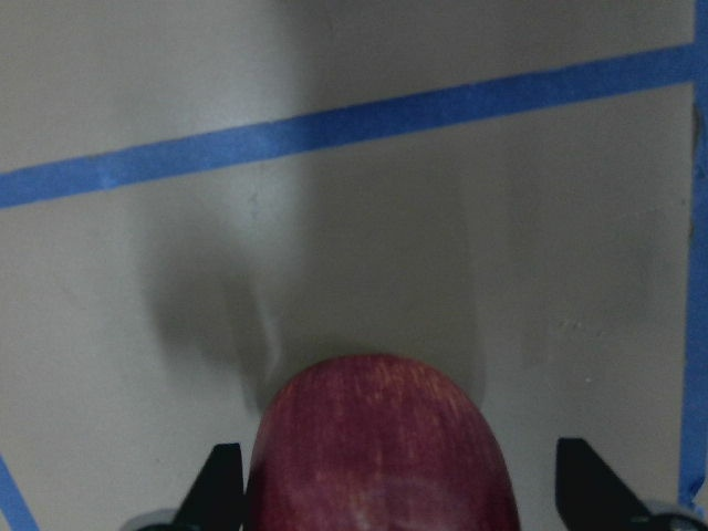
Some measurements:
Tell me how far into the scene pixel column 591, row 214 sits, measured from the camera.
148 millimetres.
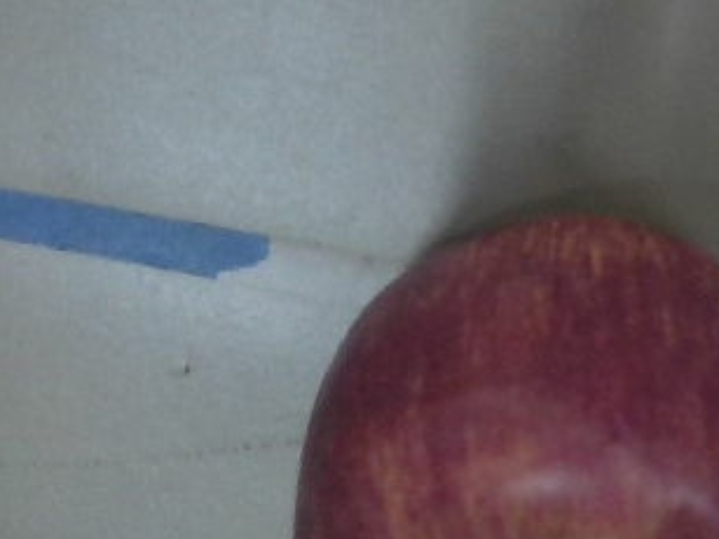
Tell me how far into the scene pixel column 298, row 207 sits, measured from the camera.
183 millimetres.
